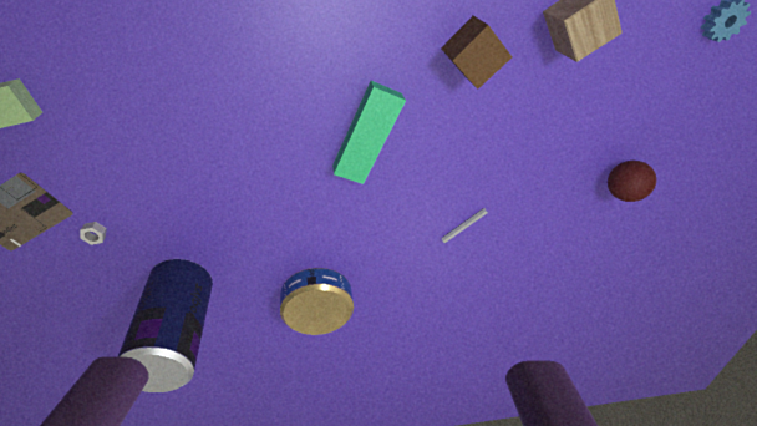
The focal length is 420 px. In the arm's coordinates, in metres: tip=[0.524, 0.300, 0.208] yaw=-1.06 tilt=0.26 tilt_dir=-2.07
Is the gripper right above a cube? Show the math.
Cube: at (477, 51)
Where the gripper would land: (303, 41)
Error right in the image: about 0.131 m
Error up in the image: about -0.004 m
Image right, in the arm's axes = (cos(yaw), sin(yaw)) = (cos(-1.06), sin(-1.06)) = (0.489, -0.872)
Image up, in the arm's axes = (-sin(yaw), cos(yaw)) = (0.872, 0.489)
Move = error right * image right + error up * image up = 0.131 * (0.489, -0.872) + (-0.004) * (0.872, 0.489) = (0.061, -0.116) m
Goal = tip + move = (0.524, 0.300) + (0.061, -0.116) = (0.585, 0.184) m
Distance to move = sqrt(0.061^2 + (-0.116)^2) = 0.131 m
Lined up (within 0.02 m)? 0.131 >= 0.02, so no
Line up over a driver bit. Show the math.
Driver bit: at (465, 224)
Where the gripper would land: (303, 41)
Error right in the image: about 0.159 m
Error up in the image: about -0.196 m
Image right, in the arm's axes = (cos(yaw), sin(yaw)) = (cos(-1.06), sin(-1.06)) = (0.489, -0.872)
Image up, in the arm's axes = (-sin(yaw), cos(yaw)) = (0.872, 0.489)
Move = error right * image right + error up * image up = 0.159 * (0.489, -0.872) + (-0.196) * (0.872, 0.489) = (-0.093, -0.234) m
Goal = tip + move = (0.524, 0.300) + (-0.093, -0.234) = (0.431, 0.066) m
Distance to move = sqrt((-0.093)^2 + (-0.234)^2) = 0.252 m
Lined up to begin with (within 0.02 m)? 0.252 >= 0.02, so no
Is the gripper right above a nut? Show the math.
Nut: at (92, 237)
Where the gripper would land: (303, 41)
Error right in the image: about -0.225 m
Error up in the image: about -0.171 m
Image right, in the arm's axes = (cos(yaw), sin(yaw)) = (cos(-1.06), sin(-1.06)) = (0.489, -0.872)
Image up, in the arm's axes = (-sin(yaw), cos(yaw)) = (0.872, 0.489)
Move = error right * image right + error up * image up = -0.225 * (0.489, -0.872) + (-0.171) * (0.872, 0.489) = (-0.259, 0.113) m
Goal = tip + move = (0.524, 0.300) + (-0.259, 0.113) = (0.265, 0.413) m
Distance to move = sqrt((-0.259)^2 + 0.113^2) = 0.283 m
Lined up (within 0.02 m)? 0.283 >= 0.02, so no
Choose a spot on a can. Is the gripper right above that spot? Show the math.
Can: at (169, 323)
Where the gripper would land: (303, 41)
Error right in the image: about -0.143 m
Error up in the image: about -0.211 m
Image right, in the arm's axes = (cos(yaw), sin(yaw)) = (cos(-1.06), sin(-1.06)) = (0.489, -0.872)
Image up, in the arm's axes = (-sin(yaw), cos(yaw)) = (0.872, 0.489)
Move = error right * image right + error up * image up = -0.143 * (0.489, -0.872) + (-0.211) * (0.872, 0.489) = (-0.254, 0.022) m
Goal = tip + move = (0.524, 0.300) + (-0.254, 0.022) = (0.270, 0.322) m
Distance to move = sqrt((-0.254)^2 + 0.022^2) = 0.255 m
Lined up (within 0.02 m)? 0.255 >= 0.02, so no
